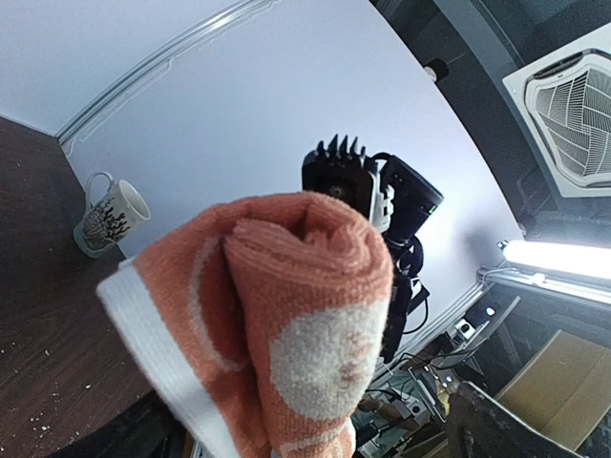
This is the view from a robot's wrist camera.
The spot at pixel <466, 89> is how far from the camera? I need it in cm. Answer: 219.4 cm
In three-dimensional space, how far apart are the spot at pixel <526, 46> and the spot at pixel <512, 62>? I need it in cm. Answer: 20.1 cm
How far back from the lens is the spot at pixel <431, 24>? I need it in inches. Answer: 92.3 in
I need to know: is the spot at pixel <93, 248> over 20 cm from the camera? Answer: yes
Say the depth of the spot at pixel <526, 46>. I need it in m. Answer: 1.598 m
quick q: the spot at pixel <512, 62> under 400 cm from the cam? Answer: yes
